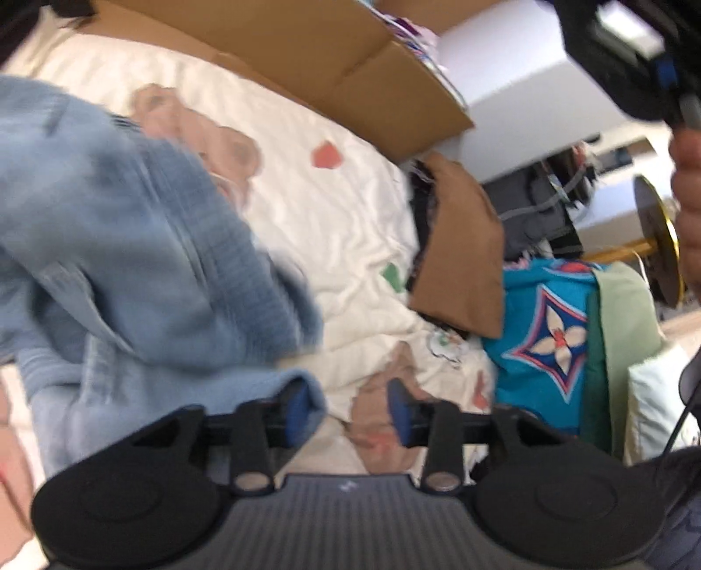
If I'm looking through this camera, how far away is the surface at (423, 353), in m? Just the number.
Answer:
0.538
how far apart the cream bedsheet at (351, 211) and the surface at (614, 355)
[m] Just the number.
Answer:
0.530
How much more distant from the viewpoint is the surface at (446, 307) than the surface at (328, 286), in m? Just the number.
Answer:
0.104
